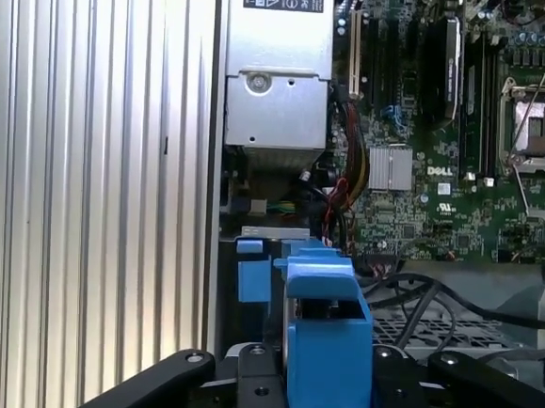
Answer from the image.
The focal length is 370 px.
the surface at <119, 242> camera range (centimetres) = 38
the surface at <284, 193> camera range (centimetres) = 37
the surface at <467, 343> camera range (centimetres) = 31
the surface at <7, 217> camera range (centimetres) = 38
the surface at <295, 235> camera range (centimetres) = 24
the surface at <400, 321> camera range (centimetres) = 37
